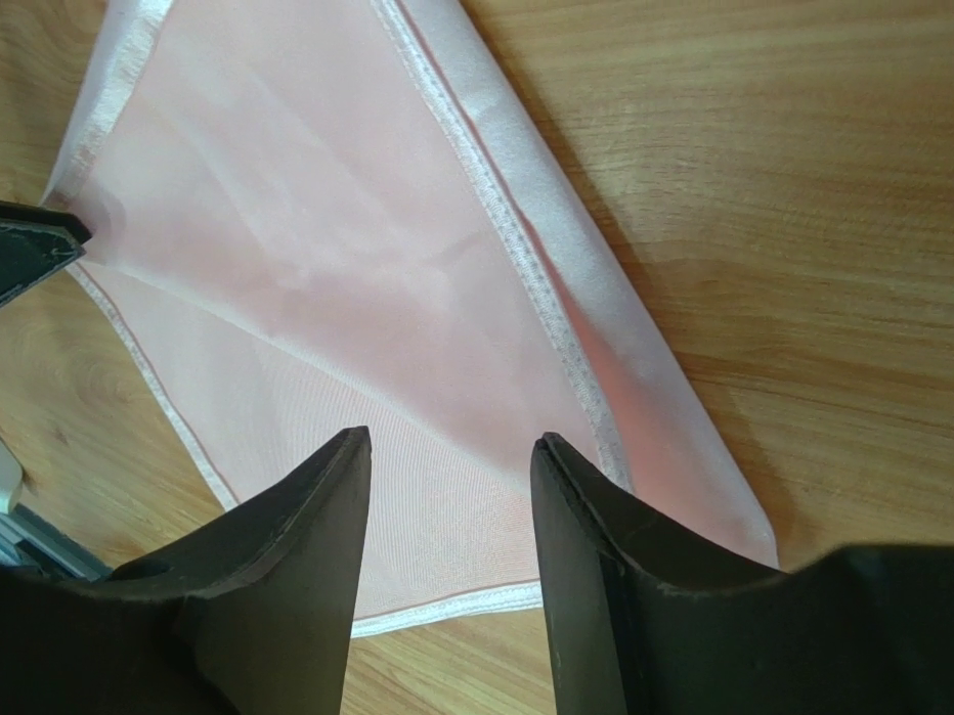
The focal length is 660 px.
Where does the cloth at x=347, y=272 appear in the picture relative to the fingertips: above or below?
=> above
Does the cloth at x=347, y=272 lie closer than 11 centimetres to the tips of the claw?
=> yes
